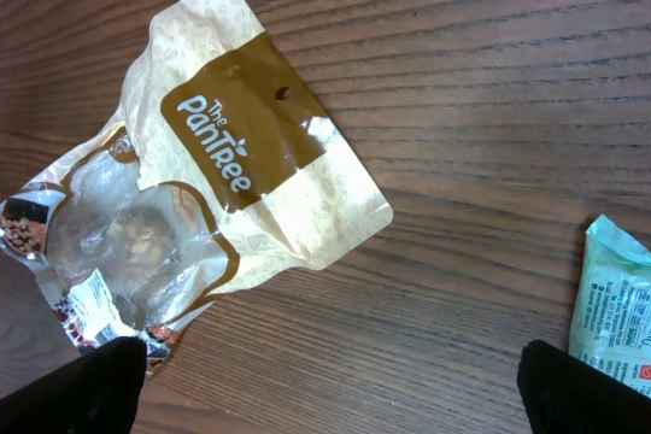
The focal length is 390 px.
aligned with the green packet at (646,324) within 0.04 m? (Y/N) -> N
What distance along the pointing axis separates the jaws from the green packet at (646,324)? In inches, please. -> about 1.3 in
